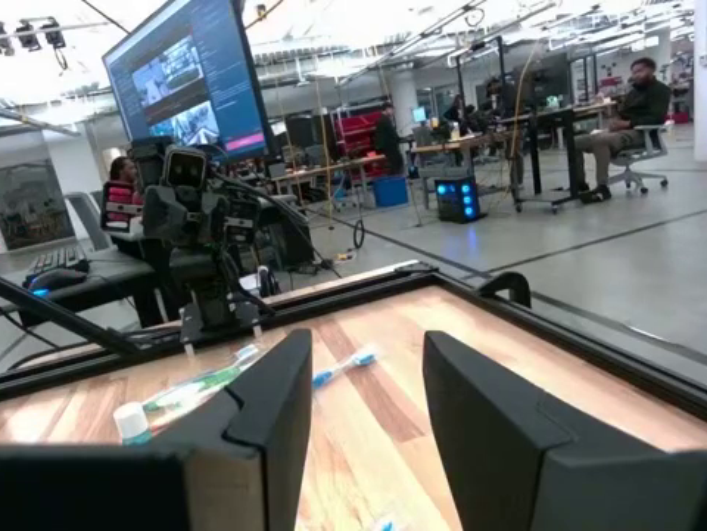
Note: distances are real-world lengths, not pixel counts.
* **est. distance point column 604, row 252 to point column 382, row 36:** 3696 mm
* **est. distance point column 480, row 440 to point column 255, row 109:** 1103 mm
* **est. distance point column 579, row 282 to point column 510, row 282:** 2742 mm
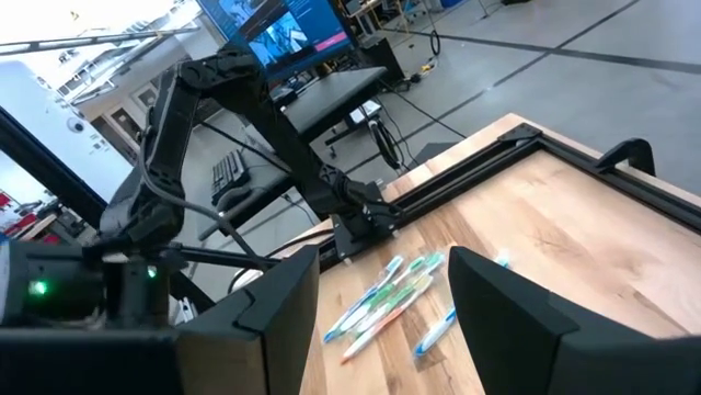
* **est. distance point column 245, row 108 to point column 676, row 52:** 2749 mm
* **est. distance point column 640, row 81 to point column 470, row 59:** 1977 mm
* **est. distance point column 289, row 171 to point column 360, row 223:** 172 mm
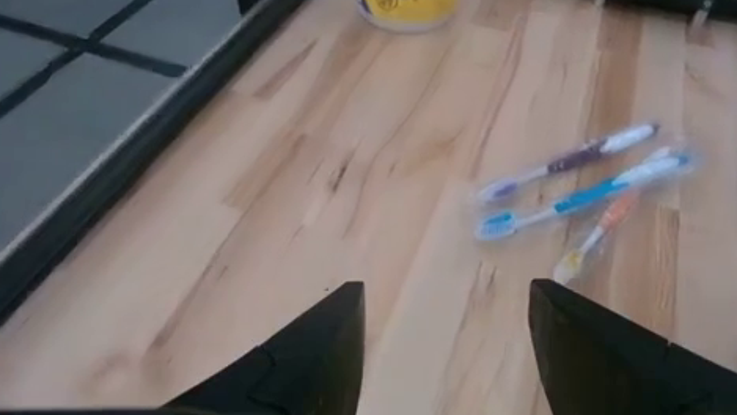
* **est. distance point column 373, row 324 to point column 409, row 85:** 240 mm
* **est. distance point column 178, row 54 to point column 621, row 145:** 1890 mm
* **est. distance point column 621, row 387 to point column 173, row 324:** 312 mm
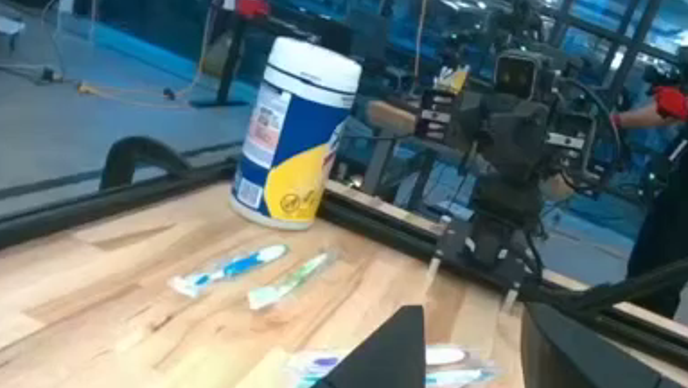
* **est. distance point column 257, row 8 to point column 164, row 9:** 1038 mm
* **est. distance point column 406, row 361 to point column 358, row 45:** 4504 mm
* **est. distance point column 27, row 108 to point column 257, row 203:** 3256 mm
